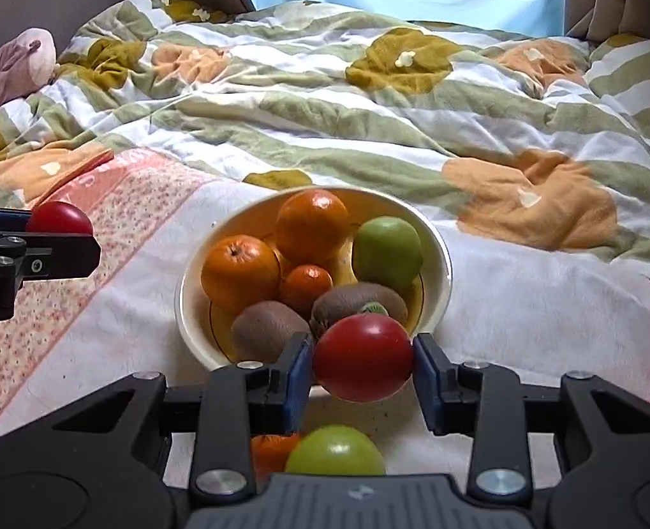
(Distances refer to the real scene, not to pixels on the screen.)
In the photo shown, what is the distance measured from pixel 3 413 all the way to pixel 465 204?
624 millimetres

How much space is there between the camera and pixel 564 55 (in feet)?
3.193

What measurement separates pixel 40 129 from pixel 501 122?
1.022m

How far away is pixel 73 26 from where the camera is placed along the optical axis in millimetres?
1245

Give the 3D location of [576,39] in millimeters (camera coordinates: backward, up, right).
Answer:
(-1029, 590, 663)

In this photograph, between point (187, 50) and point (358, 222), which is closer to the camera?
point (358, 222)

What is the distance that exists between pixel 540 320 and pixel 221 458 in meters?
0.305

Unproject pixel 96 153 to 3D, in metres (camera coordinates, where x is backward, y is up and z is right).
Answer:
(-0.954, 0.238, -0.513)

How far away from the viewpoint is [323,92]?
94.7 cm

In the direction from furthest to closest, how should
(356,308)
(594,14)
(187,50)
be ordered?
1. (187,50)
2. (594,14)
3. (356,308)

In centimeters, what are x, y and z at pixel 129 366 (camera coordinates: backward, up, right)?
(-34.0, -8.0, -15.1)

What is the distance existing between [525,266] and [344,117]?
600 mm

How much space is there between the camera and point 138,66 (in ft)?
3.696

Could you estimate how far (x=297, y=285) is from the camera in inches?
12.86

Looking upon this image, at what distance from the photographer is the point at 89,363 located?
1.131ft

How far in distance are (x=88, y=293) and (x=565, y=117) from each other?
78.1 centimetres

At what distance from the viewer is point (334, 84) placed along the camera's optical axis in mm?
988

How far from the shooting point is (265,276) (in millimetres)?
335

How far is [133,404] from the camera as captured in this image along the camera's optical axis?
0.081 m

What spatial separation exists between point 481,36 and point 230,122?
698mm

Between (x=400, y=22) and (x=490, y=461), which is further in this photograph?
(x=400, y=22)

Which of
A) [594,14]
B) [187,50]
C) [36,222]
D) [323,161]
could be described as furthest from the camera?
[187,50]

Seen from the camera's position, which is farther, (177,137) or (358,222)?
(177,137)
